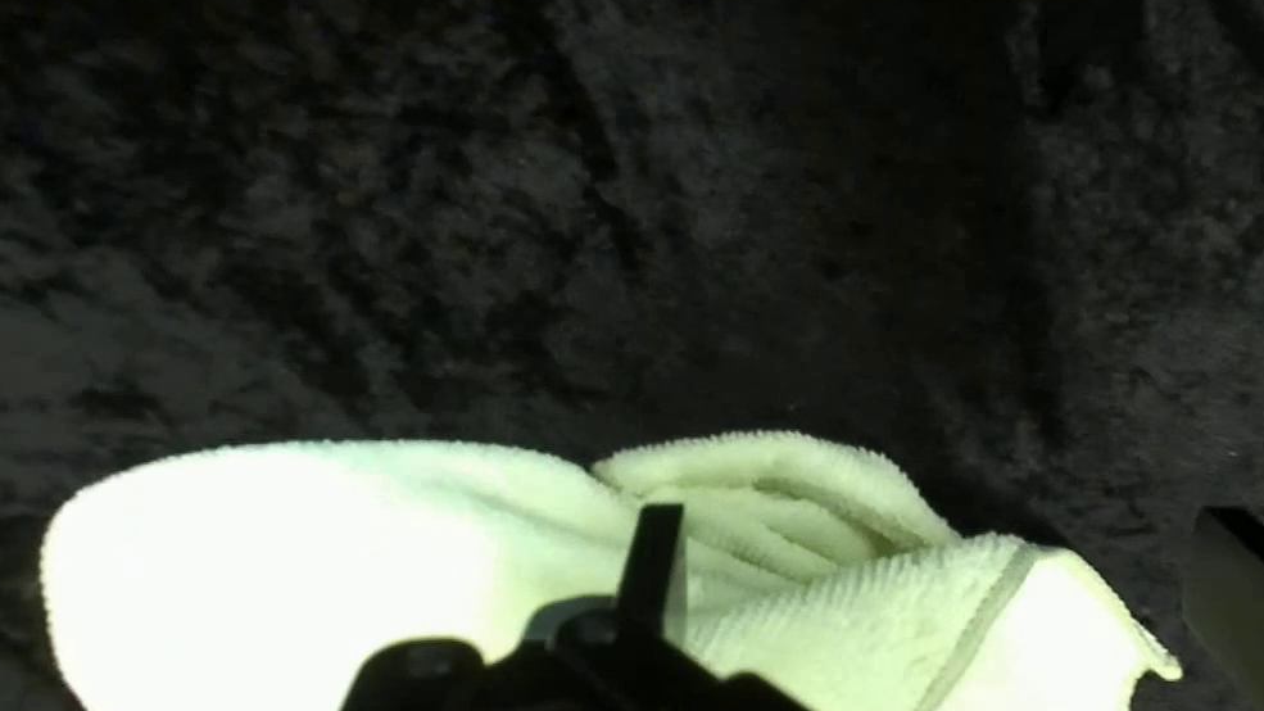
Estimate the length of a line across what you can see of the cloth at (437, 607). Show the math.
Actual size ≈ 23.4 cm
Edge pixels: (49, 628), (1096, 574)
Apparent size = √((1096 − 49)² + (628 − 574)²) = 1048 px
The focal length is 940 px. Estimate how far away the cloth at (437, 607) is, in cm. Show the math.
Distance from the camera = focal length × actual size ÷ apparent size = 940 × 23.4 ÷ 1048 = 21.0 cm
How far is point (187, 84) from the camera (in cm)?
19.4
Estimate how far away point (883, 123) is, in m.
0.21
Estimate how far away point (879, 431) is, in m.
0.23
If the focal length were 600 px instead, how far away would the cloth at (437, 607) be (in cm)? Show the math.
Distance from the camera = focal length × actual size ÷ apparent size = 600 × 23.4 ÷ 1048 = 13.4 cm
